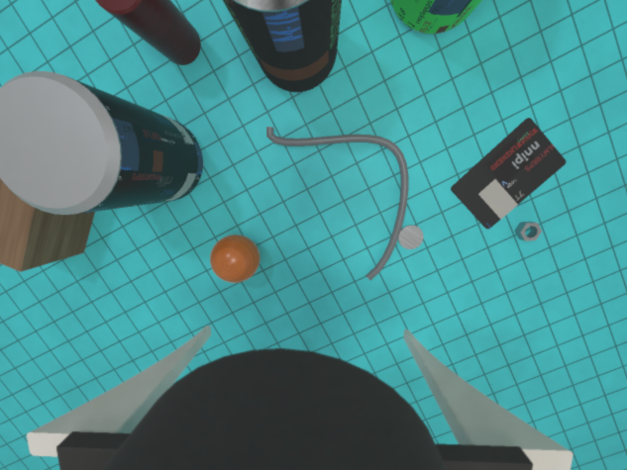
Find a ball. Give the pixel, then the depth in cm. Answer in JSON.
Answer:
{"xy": [235, 258], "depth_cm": 22.4}

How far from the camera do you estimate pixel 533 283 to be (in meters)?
0.260

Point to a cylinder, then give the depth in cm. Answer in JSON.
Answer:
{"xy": [156, 25], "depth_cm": 18.0}

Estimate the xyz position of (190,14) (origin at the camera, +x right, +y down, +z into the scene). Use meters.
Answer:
(-0.102, -0.183, 0.227)

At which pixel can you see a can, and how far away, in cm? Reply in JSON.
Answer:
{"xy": [89, 147], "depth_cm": 14.3}

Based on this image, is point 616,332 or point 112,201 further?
point 616,332

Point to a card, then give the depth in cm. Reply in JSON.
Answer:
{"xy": [508, 173], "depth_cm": 24.0}

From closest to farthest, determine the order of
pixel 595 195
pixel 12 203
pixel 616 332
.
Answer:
pixel 12 203, pixel 595 195, pixel 616 332

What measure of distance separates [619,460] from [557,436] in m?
0.075

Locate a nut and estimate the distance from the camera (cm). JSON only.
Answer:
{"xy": [531, 235], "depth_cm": 24.7}

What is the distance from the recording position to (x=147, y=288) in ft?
0.910

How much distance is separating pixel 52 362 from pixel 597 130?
1.895ft

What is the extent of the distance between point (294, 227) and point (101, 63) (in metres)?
0.219

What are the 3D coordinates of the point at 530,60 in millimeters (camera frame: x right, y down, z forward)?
(178, -143, 223)

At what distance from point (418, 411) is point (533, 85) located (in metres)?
0.328

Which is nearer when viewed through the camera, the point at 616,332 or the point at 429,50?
the point at 429,50

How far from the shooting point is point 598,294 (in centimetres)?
25.9

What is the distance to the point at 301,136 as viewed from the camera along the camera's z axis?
0.795ft

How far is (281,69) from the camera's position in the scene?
18.5 cm

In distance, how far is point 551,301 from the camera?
26.2 cm

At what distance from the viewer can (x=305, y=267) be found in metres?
0.266

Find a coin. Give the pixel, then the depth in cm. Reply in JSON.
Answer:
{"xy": [410, 236], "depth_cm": 25.4}

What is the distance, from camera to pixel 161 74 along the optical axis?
0.237m
